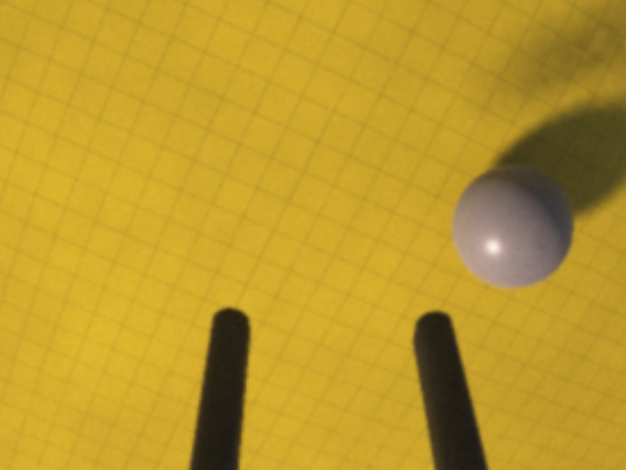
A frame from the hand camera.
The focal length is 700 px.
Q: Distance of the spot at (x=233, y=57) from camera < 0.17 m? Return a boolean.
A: false
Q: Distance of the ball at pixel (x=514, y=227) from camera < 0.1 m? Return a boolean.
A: false
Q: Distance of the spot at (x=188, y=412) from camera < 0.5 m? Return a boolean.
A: true
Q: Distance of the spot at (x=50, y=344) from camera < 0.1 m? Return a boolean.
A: false
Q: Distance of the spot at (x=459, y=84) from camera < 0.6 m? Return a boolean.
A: true
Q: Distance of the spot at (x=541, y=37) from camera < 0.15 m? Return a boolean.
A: false
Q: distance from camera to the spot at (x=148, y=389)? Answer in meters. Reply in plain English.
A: 0.258 m.
